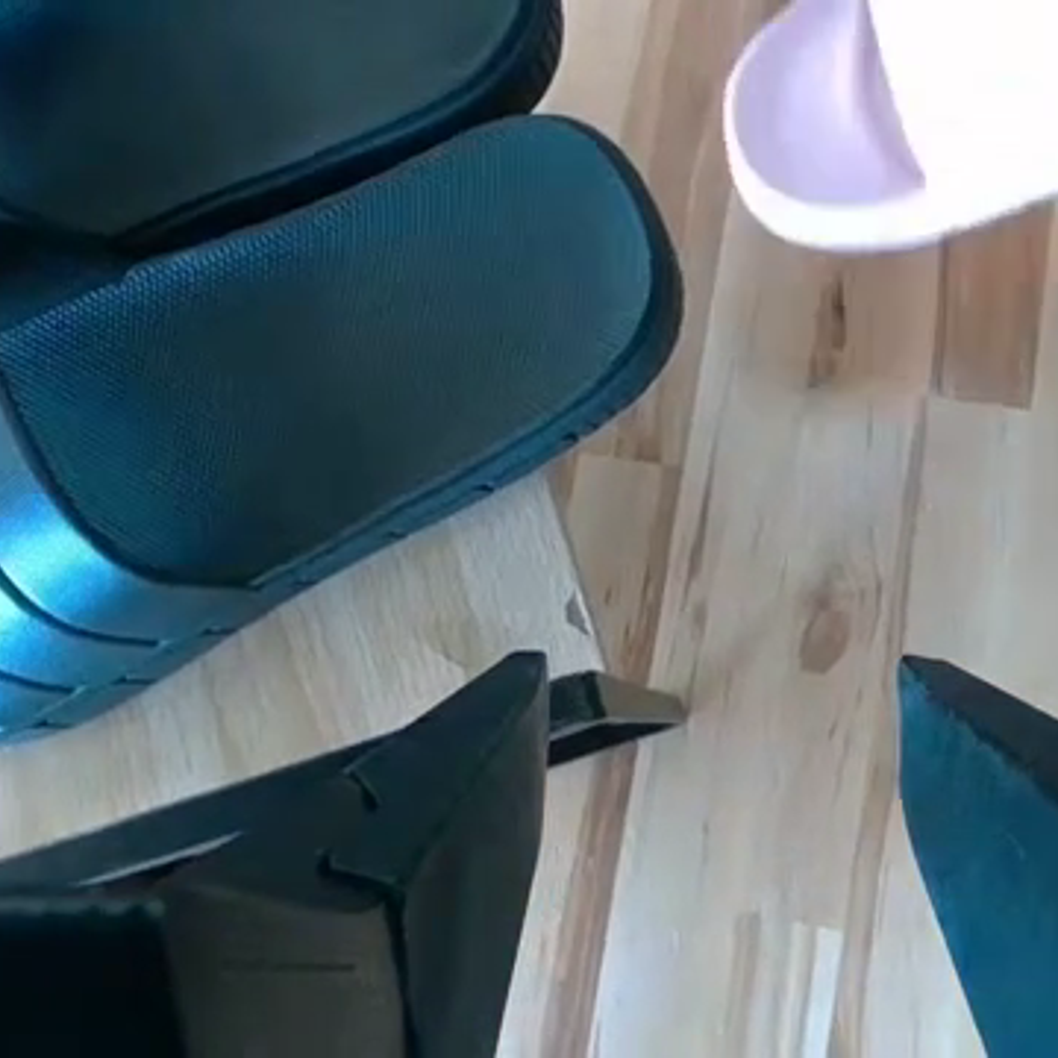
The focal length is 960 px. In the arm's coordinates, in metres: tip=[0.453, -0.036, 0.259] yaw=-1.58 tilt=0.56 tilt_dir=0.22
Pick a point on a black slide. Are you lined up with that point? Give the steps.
Black slide: pixel (110, 442)
Going straight down, the gripper lands at: (779, 721)
Gap right in the picture ≈ -0.144 m
Gap up in the picture ≈ 0.060 m
Picture right, in the arm's axes = (cos(yaw), sin(yaw)) = (cos(-1.58), sin(-1.58)) = (-0.009, -1.000)
Picture up, in the arm's axes = (-sin(yaw), cos(yaw)) = (1.000, -0.009)
Move = gap right × picture right + gap up × picture up = -0.144 × (-0.009, -1.000) + 0.060 × (1.000, -0.009) = (0.061, 0.143) m
Target = tip + move = (0.453, -0.036) + (0.061, 0.143) = (0.514, 0.107) m
Distance to move = √(0.061² + 0.143²) = 0.155 m
Lined up (within 0.02 m)? 0.155 ≥ 0.02, so no
